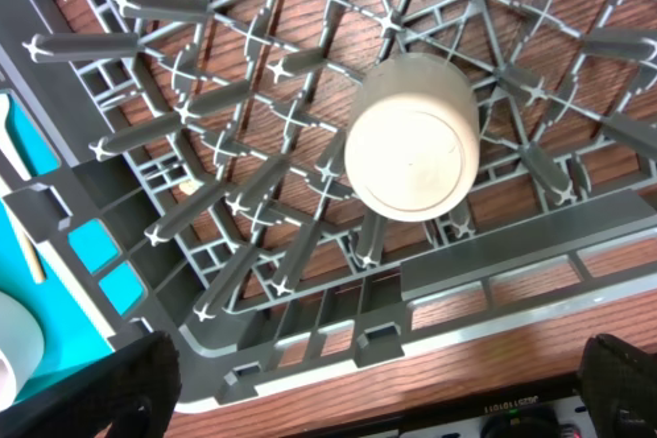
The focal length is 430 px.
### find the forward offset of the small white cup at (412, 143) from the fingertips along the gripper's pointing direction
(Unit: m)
0.095 meters

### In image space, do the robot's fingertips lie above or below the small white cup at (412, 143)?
Below

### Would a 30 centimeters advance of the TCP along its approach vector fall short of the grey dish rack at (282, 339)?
No

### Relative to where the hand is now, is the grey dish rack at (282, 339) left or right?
Left

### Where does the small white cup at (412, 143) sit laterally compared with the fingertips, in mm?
12 millimeters right

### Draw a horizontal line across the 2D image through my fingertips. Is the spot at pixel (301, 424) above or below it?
Below

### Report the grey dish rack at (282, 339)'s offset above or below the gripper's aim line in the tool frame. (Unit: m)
0.135 meters down

